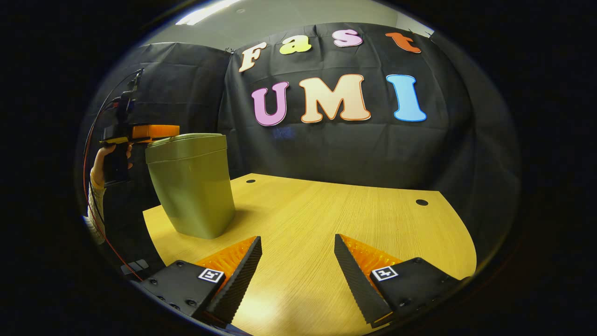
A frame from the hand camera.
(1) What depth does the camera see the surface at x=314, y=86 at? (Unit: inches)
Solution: 24.6
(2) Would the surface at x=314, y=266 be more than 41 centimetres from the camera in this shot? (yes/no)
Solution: No.
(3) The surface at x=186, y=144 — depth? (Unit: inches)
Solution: 9.4
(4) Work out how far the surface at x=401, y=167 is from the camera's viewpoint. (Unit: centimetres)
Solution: 56.0
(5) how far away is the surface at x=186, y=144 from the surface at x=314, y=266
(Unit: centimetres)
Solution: 37.4
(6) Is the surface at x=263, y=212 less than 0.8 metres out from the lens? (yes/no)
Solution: Yes.
